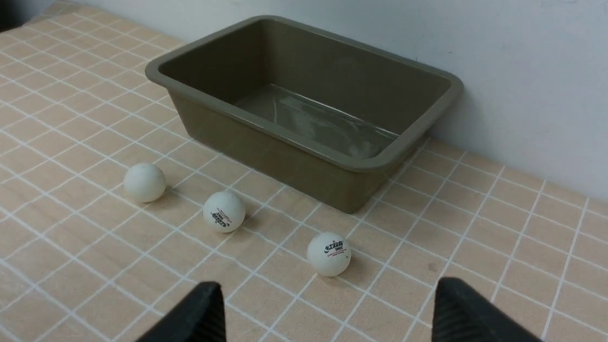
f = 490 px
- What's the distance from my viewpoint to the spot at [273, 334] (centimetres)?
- 39.6 centimetres.
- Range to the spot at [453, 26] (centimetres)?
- 55.3 centimetres.
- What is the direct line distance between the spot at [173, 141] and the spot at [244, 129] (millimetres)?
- 132 millimetres.
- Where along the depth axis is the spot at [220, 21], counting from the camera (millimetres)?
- 756 millimetres.
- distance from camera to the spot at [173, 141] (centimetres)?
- 60.3 centimetres.
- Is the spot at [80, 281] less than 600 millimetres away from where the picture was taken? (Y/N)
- Y.
